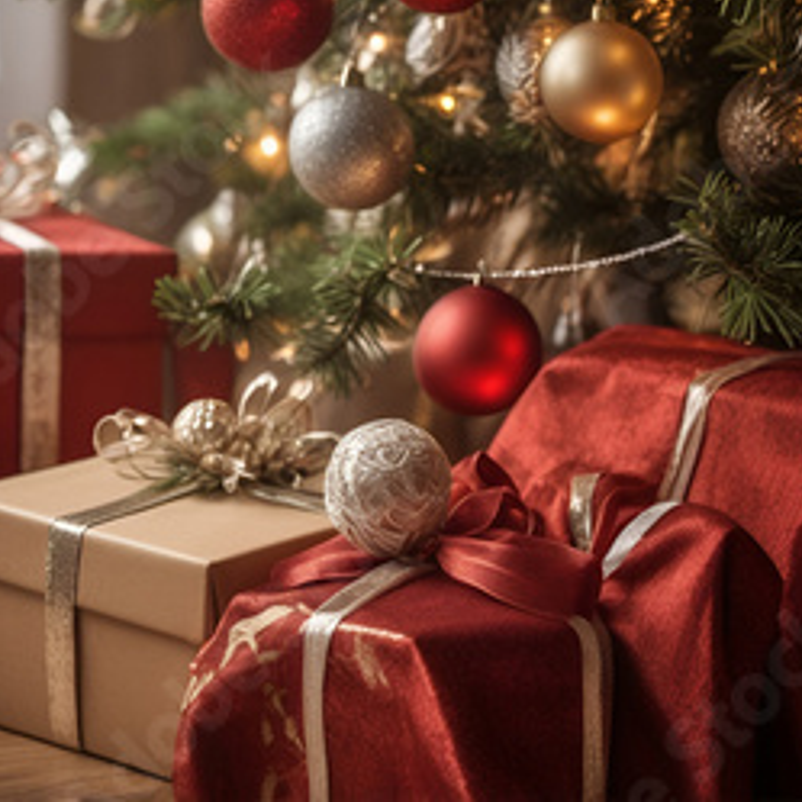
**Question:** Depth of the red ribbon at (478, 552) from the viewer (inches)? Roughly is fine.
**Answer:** 52 in.

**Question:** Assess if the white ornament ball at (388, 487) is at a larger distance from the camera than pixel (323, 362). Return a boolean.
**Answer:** False

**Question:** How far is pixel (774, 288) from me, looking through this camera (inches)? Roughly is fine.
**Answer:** Its depth is about 55 in.

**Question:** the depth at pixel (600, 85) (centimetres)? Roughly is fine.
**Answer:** The camera is 144 cm from pixel (600, 85).

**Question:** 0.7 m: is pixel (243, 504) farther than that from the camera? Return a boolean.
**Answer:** True

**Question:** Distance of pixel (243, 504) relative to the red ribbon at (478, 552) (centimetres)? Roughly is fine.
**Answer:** Roughly 17 cm.

